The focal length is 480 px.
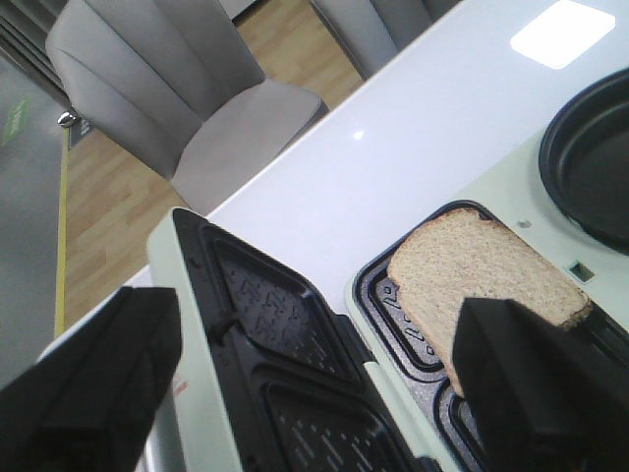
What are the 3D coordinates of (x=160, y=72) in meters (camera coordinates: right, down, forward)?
(-0.453, -0.415, 1.419)

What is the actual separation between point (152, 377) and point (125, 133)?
135.5cm

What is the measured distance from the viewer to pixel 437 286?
37.6cm

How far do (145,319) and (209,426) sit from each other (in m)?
0.126

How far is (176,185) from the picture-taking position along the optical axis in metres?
1.408

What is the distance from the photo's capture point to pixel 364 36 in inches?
41.41

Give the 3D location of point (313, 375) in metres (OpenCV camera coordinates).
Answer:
(-0.001, 0.098, 0.294)

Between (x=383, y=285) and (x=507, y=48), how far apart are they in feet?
1.187

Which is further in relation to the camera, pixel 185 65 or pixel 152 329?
pixel 185 65

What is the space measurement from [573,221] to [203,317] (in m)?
0.280

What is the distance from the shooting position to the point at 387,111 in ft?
2.095

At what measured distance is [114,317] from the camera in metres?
0.094

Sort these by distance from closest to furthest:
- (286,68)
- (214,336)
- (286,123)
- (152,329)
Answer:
(152,329) < (214,336) < (286,123) < (286,68)

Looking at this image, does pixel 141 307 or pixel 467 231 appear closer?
pixel 141 307

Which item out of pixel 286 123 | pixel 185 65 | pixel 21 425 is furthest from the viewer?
pixel 185 65

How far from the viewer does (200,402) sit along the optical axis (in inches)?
8.26

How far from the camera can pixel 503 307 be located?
10.2cm

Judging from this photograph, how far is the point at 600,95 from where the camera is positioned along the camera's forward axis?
39.2 centimetres

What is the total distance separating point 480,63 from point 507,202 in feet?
0.903

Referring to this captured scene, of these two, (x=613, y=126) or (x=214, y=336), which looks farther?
(x=613, y=126)

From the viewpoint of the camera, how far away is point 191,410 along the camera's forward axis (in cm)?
21.1

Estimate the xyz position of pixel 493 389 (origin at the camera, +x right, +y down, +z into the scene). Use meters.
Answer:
(0.032, 0.031, 0.087)

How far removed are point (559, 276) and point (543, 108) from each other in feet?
0.820
